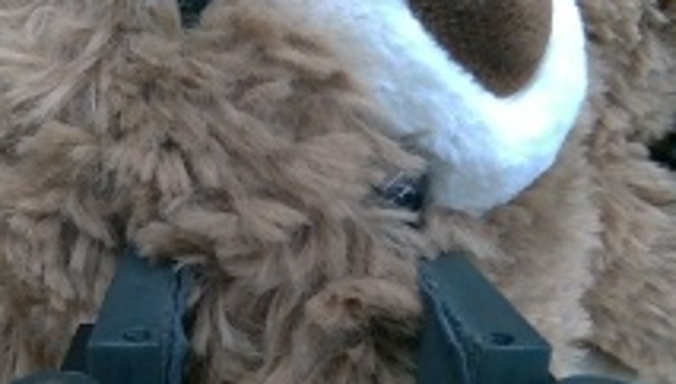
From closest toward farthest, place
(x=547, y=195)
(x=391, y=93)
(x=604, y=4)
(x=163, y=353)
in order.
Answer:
(x=163, y=353), (x=391, y=93), (x=547, y=195), (x=604, y=4)

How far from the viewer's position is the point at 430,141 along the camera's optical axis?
0.093m

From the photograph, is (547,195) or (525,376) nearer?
(525,376)

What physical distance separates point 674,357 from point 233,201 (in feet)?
0.463

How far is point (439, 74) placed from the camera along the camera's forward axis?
3.57 inches

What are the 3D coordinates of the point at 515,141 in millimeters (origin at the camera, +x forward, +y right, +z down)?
(95, 22, -6)

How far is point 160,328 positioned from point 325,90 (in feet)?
0.120

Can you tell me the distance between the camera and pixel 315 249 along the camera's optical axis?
0.088m

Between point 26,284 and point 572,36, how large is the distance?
8.1 centimetres

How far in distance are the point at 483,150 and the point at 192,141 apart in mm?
38

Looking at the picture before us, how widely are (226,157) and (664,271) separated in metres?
0.129

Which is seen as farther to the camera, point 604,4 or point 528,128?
point 604,4

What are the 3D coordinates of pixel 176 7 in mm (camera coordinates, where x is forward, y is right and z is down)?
(89, -21, -24)

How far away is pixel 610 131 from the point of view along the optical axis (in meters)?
0.177

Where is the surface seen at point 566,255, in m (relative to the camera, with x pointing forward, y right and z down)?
(0.120, 0.037, 0.011)

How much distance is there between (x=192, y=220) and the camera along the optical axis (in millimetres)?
85

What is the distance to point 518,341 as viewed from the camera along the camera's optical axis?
3.10 inches

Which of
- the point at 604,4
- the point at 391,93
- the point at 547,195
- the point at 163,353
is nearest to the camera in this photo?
the point at 163,353

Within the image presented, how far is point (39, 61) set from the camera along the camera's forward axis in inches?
3.40

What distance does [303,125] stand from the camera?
8.9 centimetres

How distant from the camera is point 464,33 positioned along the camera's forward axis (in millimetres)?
92

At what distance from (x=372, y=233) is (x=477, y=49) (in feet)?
0.087
